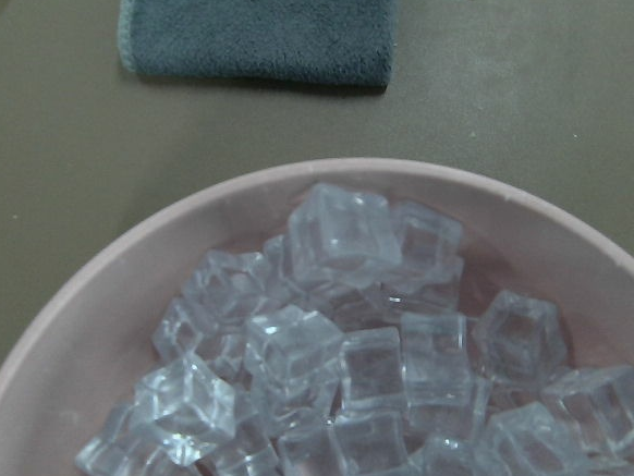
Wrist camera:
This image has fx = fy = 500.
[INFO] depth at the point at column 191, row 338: 16.1 cm
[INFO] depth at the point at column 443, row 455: 15.7 cm
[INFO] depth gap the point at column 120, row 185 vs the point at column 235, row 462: 7.0 cm
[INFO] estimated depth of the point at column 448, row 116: 23.2 cm
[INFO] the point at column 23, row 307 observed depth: 22.5 cm
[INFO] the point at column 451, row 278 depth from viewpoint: 15.5 cm
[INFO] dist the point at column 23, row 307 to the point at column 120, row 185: 6.9 cm
